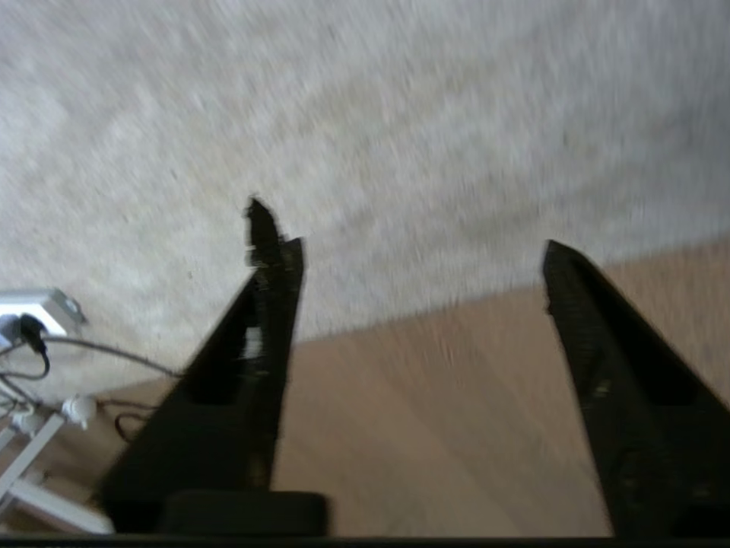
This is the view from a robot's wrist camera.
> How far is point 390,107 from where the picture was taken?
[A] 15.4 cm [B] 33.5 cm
B
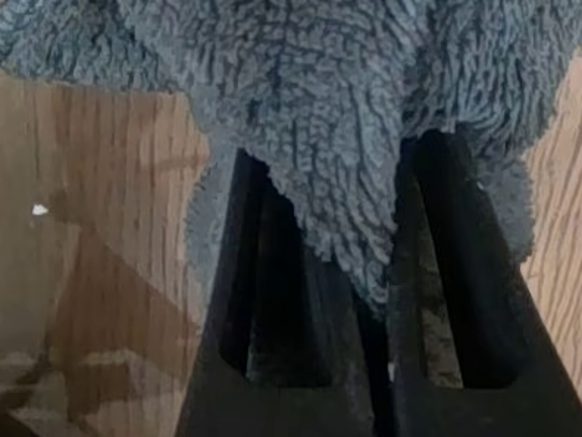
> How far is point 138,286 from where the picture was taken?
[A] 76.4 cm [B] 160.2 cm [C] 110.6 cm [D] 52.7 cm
D
